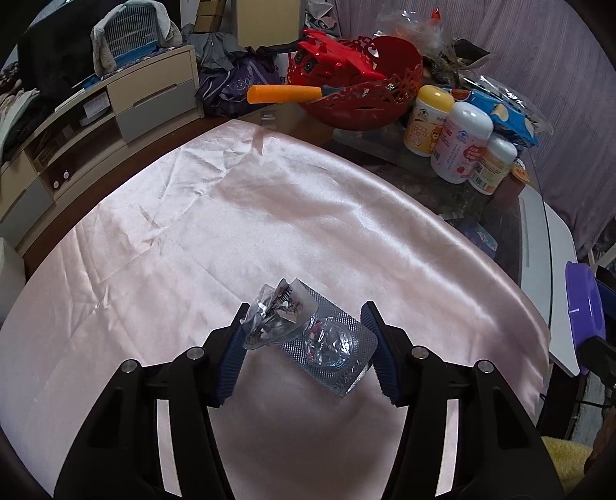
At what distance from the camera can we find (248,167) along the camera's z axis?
0.794 ft

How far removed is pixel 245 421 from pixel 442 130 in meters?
0.356

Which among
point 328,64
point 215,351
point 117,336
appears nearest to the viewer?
point 215,351

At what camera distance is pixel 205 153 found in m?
0.261

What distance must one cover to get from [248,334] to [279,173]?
177mm

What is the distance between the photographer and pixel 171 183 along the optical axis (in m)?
0.231

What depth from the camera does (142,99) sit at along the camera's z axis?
2.546 feet

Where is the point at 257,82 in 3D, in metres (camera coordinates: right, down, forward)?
(-0.283, -0.924, 1.069)

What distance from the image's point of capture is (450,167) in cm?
25.1

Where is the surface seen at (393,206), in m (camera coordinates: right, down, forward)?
(0.076, -0.037, 0.202)

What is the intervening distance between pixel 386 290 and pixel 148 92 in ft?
4.312

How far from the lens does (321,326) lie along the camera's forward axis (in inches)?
4.01

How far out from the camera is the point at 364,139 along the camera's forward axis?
0.348 metres

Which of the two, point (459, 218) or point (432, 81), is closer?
point (432, 81)

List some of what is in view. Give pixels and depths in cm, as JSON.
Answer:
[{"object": "crumpled blister pack", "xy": [314, 339], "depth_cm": 9.8}, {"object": "pink cloth", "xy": [270, 215], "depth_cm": 20.8}]

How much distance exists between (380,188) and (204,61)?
1.360 metres

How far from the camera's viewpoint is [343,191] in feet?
0.715
